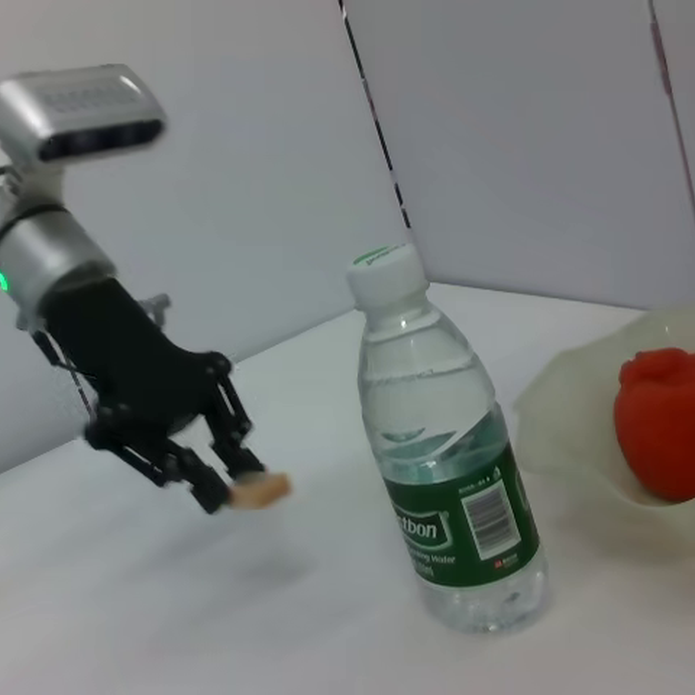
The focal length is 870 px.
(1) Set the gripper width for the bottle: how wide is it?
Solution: Approximately 58 mm.
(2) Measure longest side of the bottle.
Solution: It's about 182 mm long.
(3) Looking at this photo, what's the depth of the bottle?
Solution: That's 375 mm.
